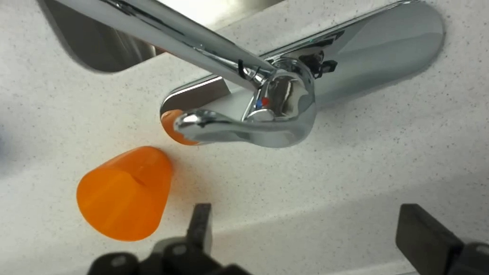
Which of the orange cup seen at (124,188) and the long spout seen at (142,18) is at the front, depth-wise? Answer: The long spout.
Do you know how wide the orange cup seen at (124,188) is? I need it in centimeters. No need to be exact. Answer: 9 cm.
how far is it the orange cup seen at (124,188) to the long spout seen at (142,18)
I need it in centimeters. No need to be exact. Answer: 20 cm.
